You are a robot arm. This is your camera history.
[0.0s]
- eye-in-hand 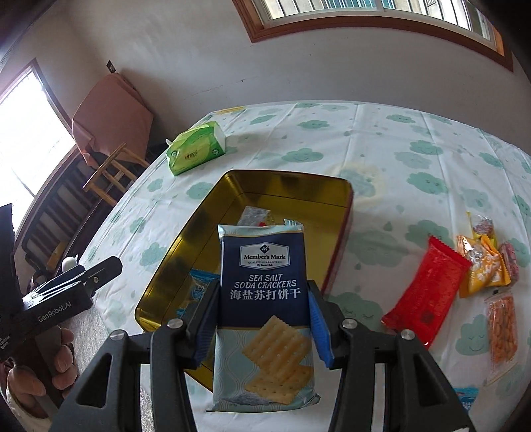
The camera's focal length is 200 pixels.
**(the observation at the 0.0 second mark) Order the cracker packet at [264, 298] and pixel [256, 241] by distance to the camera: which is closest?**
cracker packet at [264, 298]

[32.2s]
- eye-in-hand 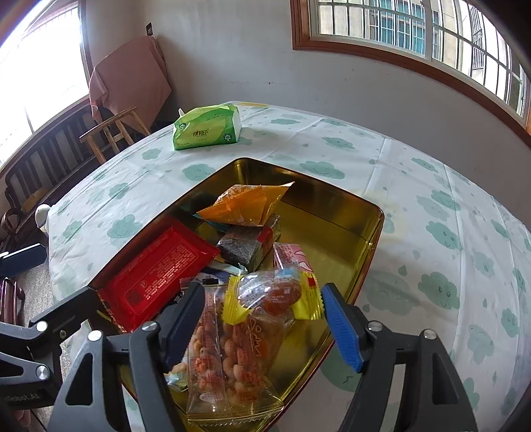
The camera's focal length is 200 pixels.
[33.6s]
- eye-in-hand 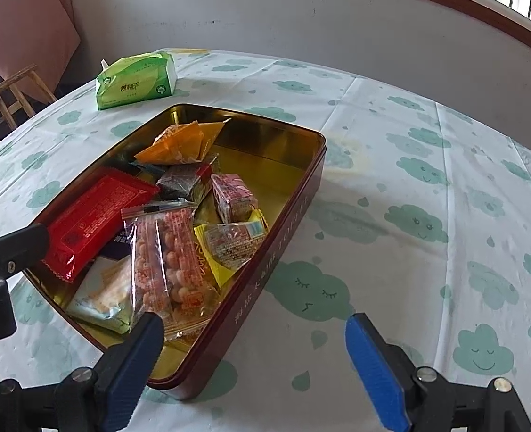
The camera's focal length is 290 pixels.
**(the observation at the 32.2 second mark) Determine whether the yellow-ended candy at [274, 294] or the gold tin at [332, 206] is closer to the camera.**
yellow-ended candy

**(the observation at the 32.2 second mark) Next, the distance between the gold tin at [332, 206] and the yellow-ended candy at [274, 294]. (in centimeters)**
12.8

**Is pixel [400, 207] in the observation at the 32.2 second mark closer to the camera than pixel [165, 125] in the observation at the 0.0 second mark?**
Yes

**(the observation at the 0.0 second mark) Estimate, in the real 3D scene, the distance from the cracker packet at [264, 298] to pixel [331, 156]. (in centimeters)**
27.9

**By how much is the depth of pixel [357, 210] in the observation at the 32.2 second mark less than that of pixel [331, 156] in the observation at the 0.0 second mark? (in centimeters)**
12.2

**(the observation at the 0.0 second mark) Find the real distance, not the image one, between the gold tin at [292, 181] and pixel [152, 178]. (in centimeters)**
42.8

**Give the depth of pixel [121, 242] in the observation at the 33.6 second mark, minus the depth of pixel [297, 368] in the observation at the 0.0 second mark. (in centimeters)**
11.6

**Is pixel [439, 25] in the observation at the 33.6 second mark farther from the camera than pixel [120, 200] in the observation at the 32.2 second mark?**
Yes

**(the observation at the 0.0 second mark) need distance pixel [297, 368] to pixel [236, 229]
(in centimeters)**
9.1

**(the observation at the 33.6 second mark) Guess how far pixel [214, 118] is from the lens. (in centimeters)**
29.2

